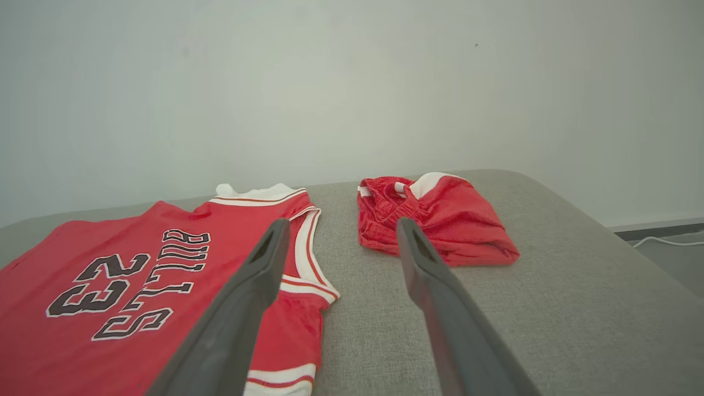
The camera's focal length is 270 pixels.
[request] Which of the red shorts at 457,219 or the spot at 347,33 is the shorter distance from the camera? Answer in a sentence.
[reply] In this photo, of the red shorts at 457,219 and the spot at 347,33, the one closer to the camera is the red shorts at 457,219.
[request] Which of the spot at 553,345 or the spot at 106,160 is the shorter distance from the camera? Answer in a sentence.
[reply] In this photo, of the spot at 553,345 and the spot at 106,160, the one closer to the camera is the spot at 553,345.
[request] Which of the spot at 319,242 or the spot at 351,297 is the shorter distance from the camera? Answer in a sentence.
[reply] In this photo, of the spot at 319,242 and the spot at 351,297, the one closer to the camera is the spot at 351,297.
